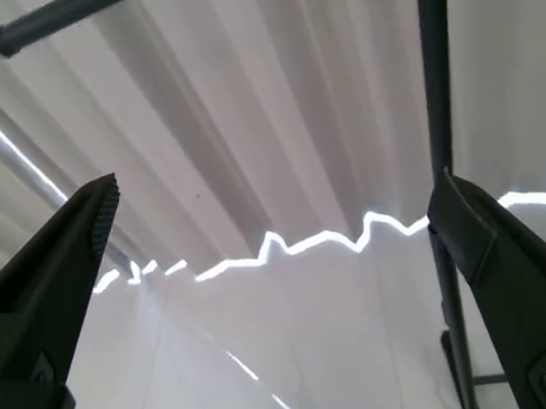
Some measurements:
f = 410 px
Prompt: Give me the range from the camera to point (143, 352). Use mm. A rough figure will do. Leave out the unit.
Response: 1326

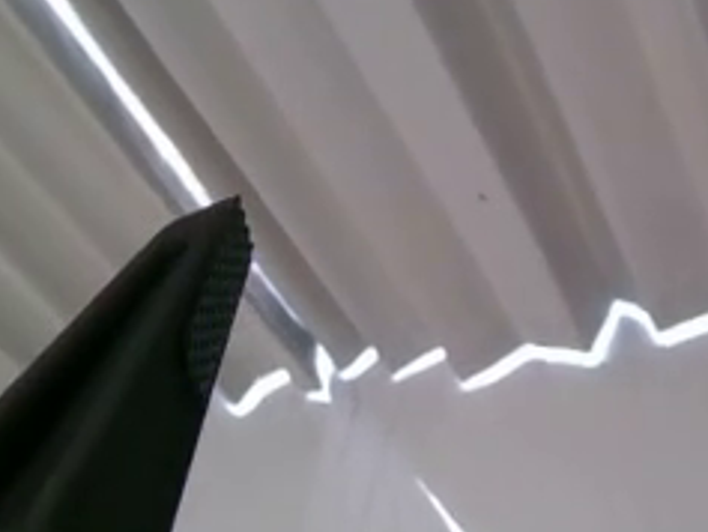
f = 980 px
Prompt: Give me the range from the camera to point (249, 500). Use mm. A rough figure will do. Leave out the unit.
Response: 1656

